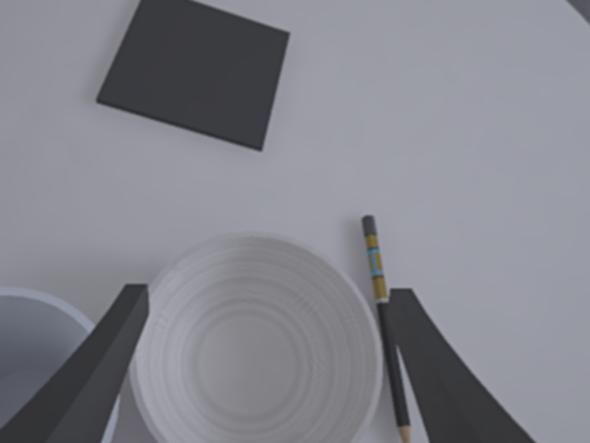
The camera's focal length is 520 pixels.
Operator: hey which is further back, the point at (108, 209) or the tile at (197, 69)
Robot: It would be the tile at (197, 69).
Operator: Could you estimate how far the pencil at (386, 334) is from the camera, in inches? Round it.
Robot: Looks like 11in.
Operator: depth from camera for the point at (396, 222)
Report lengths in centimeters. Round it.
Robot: It's about 33cm away.
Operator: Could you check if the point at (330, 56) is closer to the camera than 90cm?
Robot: Yes
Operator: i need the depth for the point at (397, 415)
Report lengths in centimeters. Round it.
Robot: I'd estimate 27cm.
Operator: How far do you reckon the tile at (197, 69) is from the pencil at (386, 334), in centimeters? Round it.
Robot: It's about 20cm.
